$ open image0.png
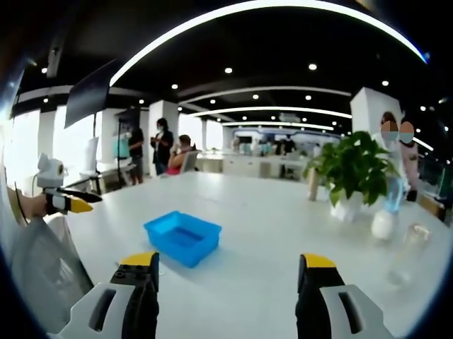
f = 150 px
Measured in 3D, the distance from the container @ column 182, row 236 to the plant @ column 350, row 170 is 0.550 m.
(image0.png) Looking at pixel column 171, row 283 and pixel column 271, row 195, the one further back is pixel column 271, row 195.
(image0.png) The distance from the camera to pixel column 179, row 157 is 1.771 m.
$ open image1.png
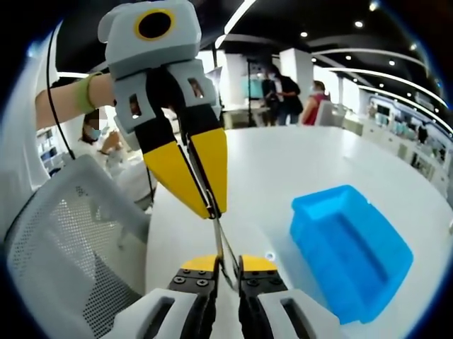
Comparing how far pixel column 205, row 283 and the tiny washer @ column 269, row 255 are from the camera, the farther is the tiny washer @ column 269, row 255.
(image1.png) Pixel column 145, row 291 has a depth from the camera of 0.122 m.
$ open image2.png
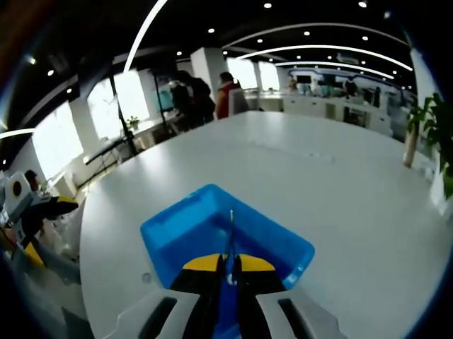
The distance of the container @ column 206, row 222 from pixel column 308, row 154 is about 0.321 m.
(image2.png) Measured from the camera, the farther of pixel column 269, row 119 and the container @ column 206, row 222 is pixel column 269, row 119.
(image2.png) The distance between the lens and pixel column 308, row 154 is 0.363 m.
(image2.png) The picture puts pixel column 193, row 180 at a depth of 0.349 m.
